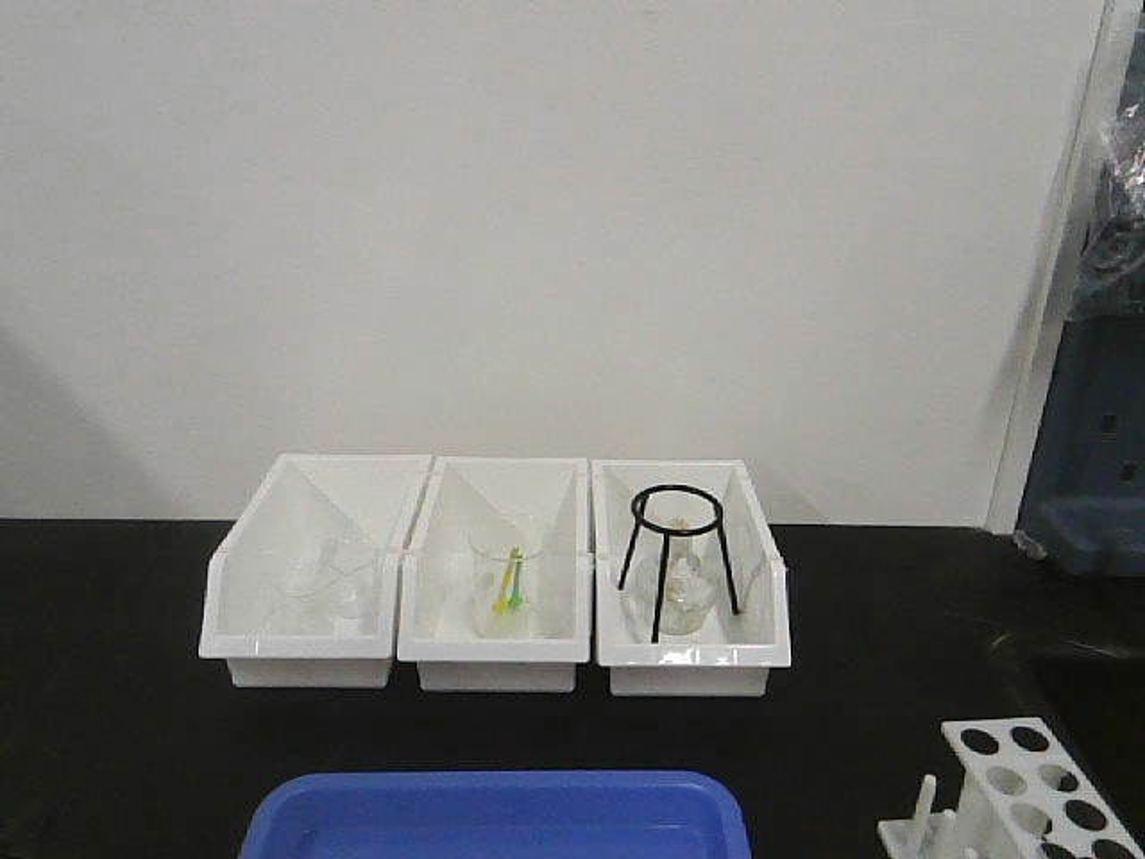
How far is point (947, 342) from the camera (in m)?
0.906
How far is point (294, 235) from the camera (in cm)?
87.0
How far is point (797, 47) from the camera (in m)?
0.791
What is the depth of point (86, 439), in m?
0.960
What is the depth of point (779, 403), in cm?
92.3
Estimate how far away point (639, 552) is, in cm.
90.5
